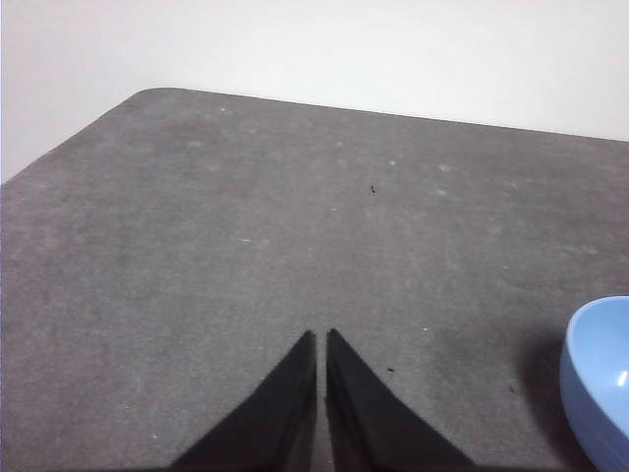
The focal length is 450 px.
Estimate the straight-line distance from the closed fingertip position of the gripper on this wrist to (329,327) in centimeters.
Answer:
17.4

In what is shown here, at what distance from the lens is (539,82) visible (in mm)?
674

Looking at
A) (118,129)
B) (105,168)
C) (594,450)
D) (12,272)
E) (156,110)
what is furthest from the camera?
(156,110)

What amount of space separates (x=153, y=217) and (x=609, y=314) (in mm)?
341

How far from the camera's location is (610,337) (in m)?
0.265

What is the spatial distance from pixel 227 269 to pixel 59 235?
0.448 feet

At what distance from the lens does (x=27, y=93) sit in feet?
2.298

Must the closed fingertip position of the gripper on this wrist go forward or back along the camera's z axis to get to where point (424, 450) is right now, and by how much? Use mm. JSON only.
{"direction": "back", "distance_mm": 54}

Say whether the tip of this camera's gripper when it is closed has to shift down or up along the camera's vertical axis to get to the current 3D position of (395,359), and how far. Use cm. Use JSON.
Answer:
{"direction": "down", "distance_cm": 4.7}

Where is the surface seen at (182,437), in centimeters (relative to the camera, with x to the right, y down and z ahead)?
(-6.9, 9.9, 22.2)

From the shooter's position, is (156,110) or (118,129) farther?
(156,110)

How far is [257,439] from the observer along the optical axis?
7.3cm

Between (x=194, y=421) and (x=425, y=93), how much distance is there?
1.968 ft

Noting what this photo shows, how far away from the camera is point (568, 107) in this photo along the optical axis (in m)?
0.694

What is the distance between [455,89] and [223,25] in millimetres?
357

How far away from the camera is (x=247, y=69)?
2.232ft

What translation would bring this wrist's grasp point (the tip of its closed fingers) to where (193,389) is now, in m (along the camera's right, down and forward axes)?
(-0.072, 0.054, 0.122)

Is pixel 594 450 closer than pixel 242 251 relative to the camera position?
Yes

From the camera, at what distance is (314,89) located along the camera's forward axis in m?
0.693

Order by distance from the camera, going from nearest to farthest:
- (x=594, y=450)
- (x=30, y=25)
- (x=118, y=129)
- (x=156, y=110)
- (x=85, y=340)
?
1. (x=594, y=450)
2. (x=85, y=340)
3. (x=118, y=129)
4. (x=156, y=110)
5. (x=30, y=25)

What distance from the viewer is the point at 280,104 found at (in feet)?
2.267

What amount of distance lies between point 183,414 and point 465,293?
0.713 feet

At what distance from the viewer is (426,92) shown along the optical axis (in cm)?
68.8

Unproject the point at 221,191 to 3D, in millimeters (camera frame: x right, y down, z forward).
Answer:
(-98, -44, 436)

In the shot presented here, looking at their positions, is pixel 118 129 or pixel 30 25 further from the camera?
pixel 30 25

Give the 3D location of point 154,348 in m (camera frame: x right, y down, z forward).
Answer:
(-0.099, 0.067, 0.266)

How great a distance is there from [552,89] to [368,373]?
72.1 centimetres
